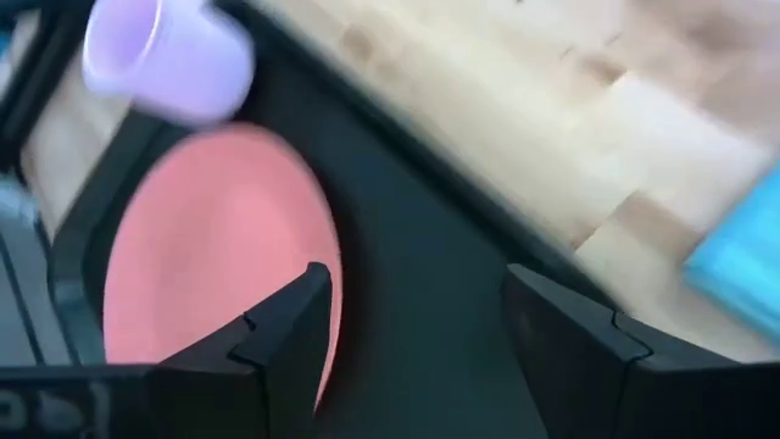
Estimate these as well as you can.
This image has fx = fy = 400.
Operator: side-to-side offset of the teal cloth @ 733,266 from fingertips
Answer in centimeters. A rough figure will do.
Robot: It's 14 centimeters right.
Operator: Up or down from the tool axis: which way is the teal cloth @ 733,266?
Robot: It's down in the gripper's frame.
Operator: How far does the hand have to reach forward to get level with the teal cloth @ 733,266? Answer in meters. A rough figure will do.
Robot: About 0.06 meters, forward only.
